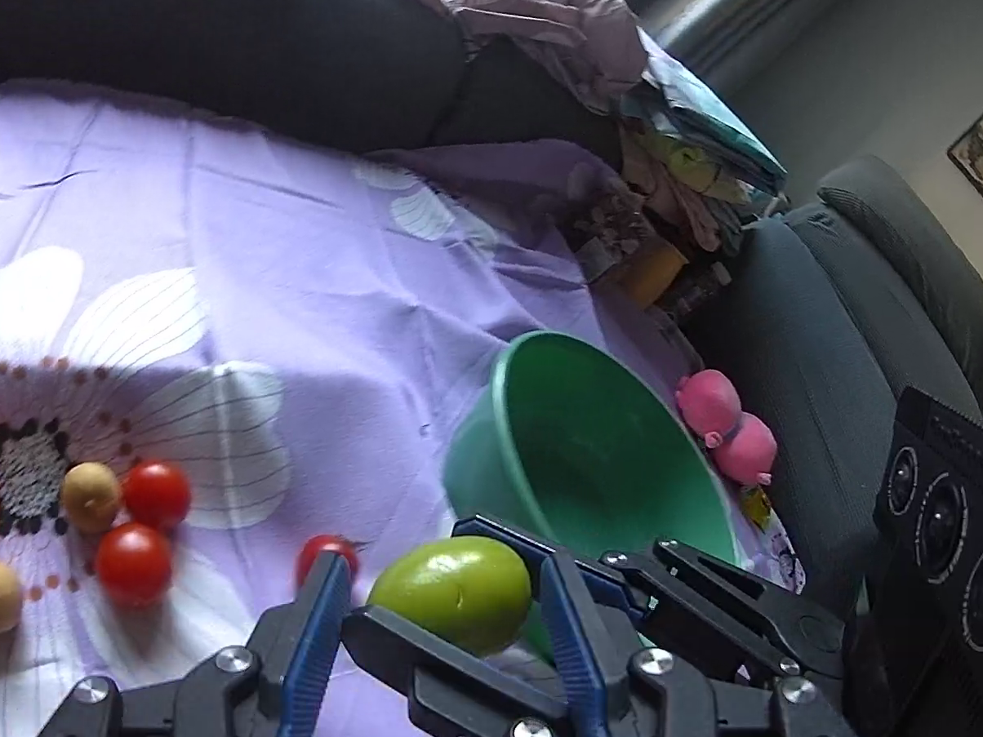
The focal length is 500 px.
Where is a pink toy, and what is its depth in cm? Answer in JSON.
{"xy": [728, 428], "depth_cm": 59.1}
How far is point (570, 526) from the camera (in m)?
0.33
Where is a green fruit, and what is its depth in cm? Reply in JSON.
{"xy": [451, 592], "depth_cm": 12.0}
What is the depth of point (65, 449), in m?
0.16
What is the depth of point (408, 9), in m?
0.40
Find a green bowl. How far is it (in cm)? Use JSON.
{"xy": [598, 445], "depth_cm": 36.2}
